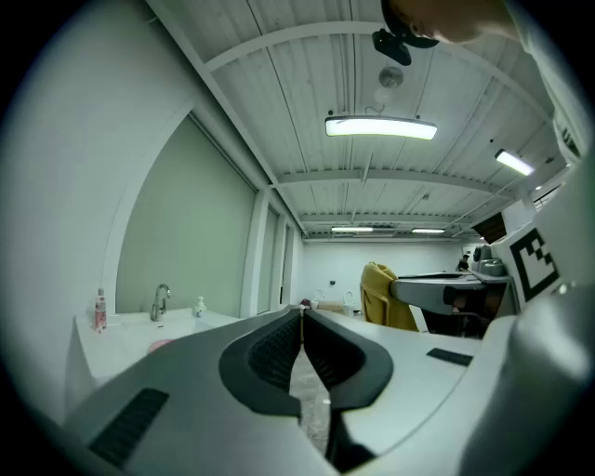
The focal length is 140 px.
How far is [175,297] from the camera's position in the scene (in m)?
0.922

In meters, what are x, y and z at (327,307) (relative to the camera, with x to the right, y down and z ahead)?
(0.572, 1.375, 2.638)

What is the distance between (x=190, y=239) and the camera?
1.133 metres

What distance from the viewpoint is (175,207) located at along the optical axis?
973 millimetres

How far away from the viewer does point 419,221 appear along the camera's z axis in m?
3.172

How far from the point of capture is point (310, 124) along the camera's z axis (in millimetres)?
1455

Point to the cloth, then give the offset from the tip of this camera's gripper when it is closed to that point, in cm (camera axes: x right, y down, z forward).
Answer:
(378,295), offset (10.0, 2.3, 5.9)

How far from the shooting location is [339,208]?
3480 millimetres

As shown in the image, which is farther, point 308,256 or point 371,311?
point 308,256

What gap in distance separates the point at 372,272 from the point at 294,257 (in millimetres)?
3829

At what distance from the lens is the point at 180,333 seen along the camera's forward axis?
701 millimetres

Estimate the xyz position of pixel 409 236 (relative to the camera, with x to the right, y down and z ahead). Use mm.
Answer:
(3820, -84, 4154)

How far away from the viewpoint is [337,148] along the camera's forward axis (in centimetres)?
178.3

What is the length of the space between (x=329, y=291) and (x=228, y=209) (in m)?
3.985

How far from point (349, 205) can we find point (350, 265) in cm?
217.2

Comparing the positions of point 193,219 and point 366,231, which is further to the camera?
point 366,231

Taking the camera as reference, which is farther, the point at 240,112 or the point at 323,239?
the point at 323,239

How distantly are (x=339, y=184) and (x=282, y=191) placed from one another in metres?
1.131
